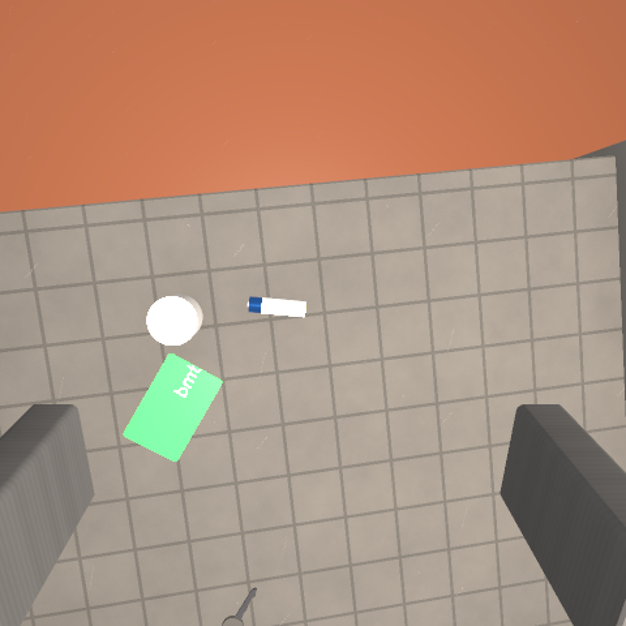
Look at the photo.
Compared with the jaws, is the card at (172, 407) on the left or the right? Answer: left
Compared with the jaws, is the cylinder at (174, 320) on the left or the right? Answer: left
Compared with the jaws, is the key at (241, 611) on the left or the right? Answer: left
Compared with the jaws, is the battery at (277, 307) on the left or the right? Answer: left
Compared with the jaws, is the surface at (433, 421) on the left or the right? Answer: right
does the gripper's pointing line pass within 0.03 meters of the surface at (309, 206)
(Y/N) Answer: Y
